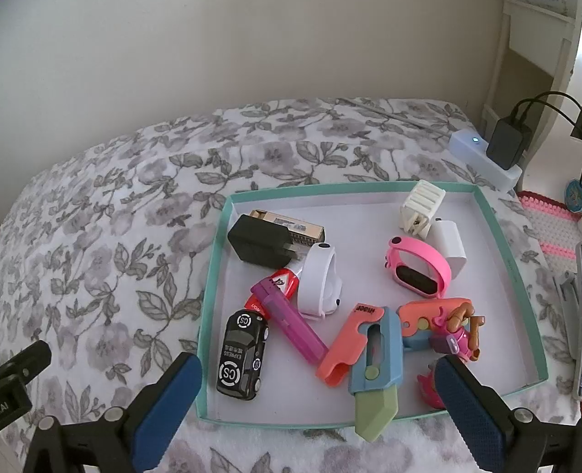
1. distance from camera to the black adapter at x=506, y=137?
0.265 m
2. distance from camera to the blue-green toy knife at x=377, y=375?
0.164 m
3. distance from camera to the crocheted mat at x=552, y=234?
0.268 m
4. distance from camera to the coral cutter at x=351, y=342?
0.196 m
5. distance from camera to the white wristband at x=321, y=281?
0.209 m
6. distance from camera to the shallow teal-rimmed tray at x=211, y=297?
0.243 m
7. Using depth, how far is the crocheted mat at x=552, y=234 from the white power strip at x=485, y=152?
0.154 m
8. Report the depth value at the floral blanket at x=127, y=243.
0.339 m
